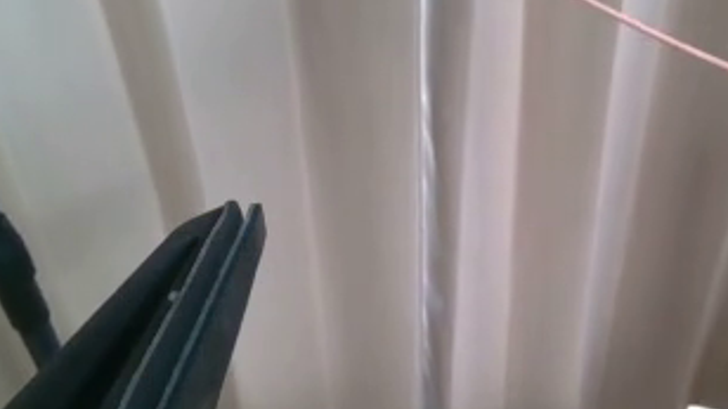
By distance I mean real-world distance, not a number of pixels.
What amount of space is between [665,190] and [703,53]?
210 millimetres

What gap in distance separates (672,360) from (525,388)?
23.5cm

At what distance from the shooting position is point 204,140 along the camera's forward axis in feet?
2.724

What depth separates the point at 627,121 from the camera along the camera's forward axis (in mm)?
876

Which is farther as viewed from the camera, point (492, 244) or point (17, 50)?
point (492, 244)

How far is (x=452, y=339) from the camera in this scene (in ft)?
3.397

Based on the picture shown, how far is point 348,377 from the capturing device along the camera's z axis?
1.124m

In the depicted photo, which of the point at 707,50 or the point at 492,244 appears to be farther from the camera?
the point at 492,244

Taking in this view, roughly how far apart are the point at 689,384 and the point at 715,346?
0.077m

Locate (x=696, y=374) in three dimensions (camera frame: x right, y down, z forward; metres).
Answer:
(0.528, 0.270, 1.156)

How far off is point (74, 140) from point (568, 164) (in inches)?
21.07

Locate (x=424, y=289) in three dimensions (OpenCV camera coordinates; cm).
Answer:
(8.0, 11.0, 99.4)

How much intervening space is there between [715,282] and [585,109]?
14.24 inches

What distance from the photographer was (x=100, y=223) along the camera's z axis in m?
0.902

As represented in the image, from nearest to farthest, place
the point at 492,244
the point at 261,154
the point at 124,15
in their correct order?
1. the point at 124,15
2. the point at 261,154
3. the point at 492,244

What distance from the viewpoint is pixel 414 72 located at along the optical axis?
0.802 meters

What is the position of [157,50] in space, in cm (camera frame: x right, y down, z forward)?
(-18.9, -14.3, 77.0)

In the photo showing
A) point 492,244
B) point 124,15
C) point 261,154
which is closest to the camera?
point 124,15

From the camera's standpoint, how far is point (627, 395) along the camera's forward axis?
124.5cm

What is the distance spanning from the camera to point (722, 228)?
962mm

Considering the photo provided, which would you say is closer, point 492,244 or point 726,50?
point 726,50

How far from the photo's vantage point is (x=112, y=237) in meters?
0.916

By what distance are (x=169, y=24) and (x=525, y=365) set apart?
71.6 centimetres
